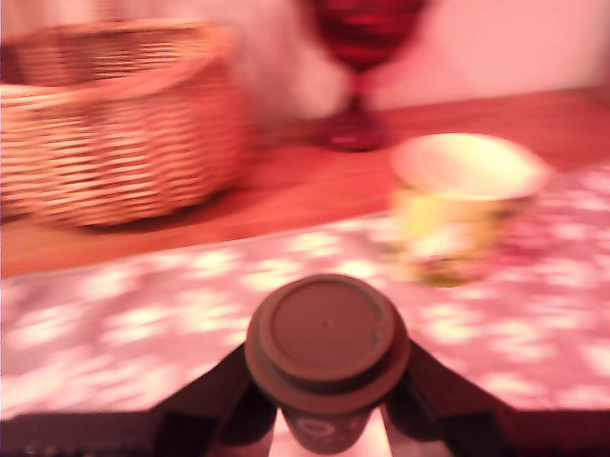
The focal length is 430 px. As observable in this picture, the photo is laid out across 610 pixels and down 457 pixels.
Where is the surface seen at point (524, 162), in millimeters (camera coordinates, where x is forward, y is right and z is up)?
(278, 139, 45)

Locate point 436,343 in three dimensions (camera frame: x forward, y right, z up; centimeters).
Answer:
(26.1, 7.7, -6.8)

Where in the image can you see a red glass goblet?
(361,58)

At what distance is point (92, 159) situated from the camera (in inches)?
11.35

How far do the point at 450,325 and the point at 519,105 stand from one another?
15.66 inches

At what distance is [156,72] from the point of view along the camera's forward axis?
0.281 m

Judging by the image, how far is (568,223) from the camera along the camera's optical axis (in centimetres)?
35.1

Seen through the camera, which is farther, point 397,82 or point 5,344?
point 397,82

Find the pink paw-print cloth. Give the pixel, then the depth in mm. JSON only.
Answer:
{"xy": [143, 323], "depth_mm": 270}

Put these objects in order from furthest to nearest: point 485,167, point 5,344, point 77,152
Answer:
point 485,167, point 77,152, point 5,344

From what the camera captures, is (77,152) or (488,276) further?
(488,276)

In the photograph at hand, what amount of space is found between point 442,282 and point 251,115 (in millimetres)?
300

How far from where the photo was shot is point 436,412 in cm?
7.5

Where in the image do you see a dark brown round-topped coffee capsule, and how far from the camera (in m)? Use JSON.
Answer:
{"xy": [326, 346], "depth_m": 0.085}

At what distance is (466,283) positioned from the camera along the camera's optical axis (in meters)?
0.296

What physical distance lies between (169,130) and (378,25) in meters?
0.205

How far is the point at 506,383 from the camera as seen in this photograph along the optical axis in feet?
0.787

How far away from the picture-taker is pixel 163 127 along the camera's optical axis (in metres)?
0.296

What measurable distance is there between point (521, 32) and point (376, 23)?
0.265m

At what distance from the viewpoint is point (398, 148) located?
18.04 inches
